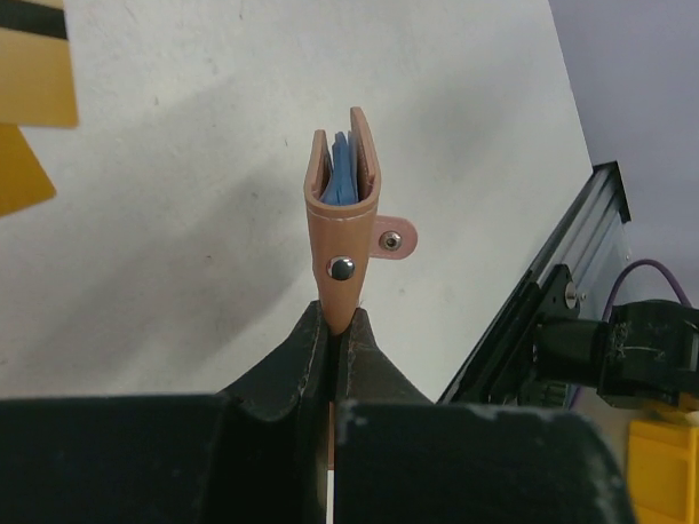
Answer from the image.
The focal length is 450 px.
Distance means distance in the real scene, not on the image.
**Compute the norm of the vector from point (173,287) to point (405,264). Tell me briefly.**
Roughly 16.5 centimetres in a straight line.

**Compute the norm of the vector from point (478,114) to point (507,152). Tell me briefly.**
Roughly 5.4 centimetres in a straight line.

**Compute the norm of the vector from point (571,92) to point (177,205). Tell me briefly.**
Roughly 48.8 centimetres in a straight line.

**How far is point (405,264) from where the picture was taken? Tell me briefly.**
32.2 centimetres, roughly.

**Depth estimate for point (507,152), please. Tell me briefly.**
Maybe 41.9 centimetres.

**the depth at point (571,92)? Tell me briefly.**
Roughly 51.9 centimetres from the viewpoint.

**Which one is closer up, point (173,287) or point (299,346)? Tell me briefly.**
Point (299,346), I think.

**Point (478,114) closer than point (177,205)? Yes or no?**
No

